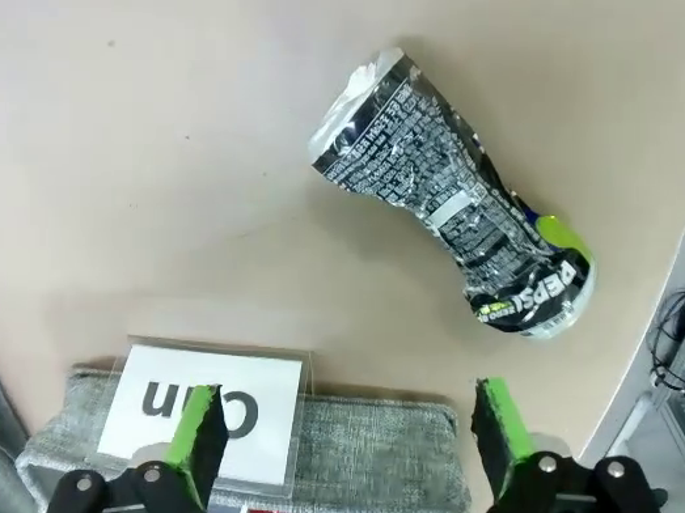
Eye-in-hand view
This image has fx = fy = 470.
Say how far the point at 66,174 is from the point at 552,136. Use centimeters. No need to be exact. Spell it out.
Twenty-five centimetres.
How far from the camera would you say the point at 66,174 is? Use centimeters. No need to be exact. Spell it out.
Twenty-two centimetres.
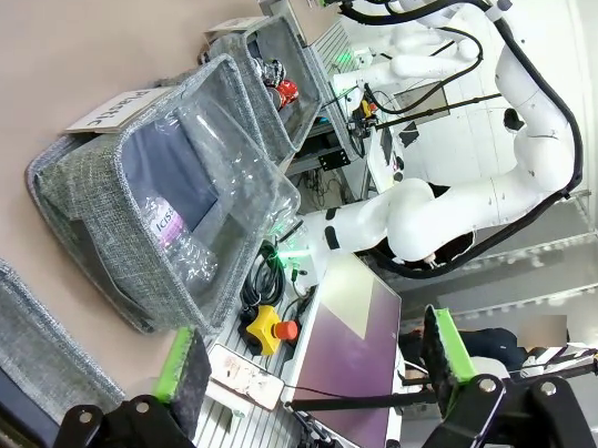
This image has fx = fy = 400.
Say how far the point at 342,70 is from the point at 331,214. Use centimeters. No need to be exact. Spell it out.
One hundred forty-nine centimetres.
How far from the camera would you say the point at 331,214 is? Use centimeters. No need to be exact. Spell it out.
Ninety-seven centimetres.
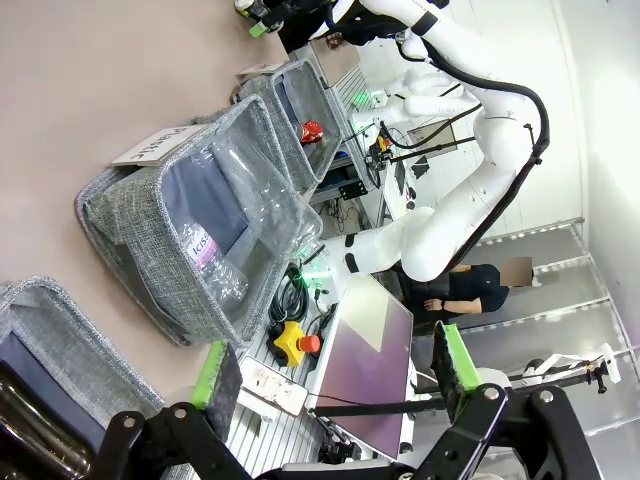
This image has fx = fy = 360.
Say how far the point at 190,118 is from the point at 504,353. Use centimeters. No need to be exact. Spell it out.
Three hundred two centimetres.
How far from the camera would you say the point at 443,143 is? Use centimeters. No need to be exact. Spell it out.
Two hundred thirty-four centimetres.
